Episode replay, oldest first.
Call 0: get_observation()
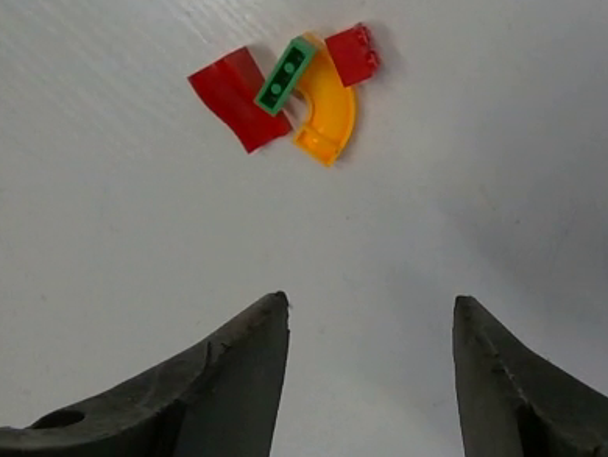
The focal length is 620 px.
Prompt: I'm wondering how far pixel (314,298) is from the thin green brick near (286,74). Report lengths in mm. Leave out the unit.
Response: 91

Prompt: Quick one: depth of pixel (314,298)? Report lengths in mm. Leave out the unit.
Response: 245

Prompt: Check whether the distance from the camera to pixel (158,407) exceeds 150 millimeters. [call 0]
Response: Nope.

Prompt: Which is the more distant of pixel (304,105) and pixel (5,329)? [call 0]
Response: pixel (5,329)

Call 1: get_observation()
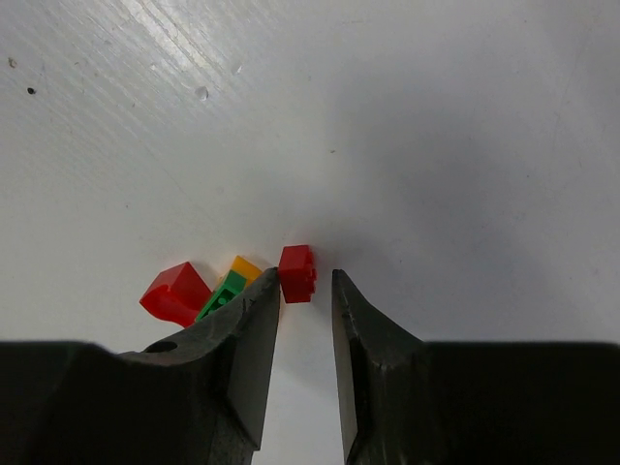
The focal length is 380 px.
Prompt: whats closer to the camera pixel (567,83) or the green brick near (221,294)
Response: pixel (567,83)

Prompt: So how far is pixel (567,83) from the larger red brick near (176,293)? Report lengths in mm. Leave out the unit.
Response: 151

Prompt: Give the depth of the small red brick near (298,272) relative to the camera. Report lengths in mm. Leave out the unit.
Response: 138

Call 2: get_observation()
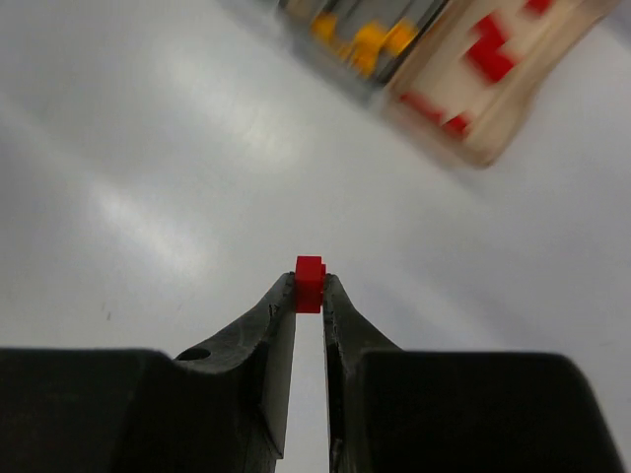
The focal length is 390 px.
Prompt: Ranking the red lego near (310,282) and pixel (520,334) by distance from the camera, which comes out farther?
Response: pixel (520,334)

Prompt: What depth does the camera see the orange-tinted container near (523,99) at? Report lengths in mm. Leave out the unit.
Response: 273

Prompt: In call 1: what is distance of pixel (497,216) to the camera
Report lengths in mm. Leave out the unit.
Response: 137

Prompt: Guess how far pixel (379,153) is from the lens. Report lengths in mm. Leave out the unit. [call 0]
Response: 213

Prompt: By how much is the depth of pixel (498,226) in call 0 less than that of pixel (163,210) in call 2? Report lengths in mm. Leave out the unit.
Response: 81

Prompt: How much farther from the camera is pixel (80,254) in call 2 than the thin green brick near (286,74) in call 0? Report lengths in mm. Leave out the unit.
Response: 104

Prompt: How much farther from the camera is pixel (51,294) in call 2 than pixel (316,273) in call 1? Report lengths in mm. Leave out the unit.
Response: 152

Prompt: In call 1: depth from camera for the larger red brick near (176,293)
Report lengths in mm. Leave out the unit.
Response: 148

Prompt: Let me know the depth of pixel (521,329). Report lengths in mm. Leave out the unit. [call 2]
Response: 305

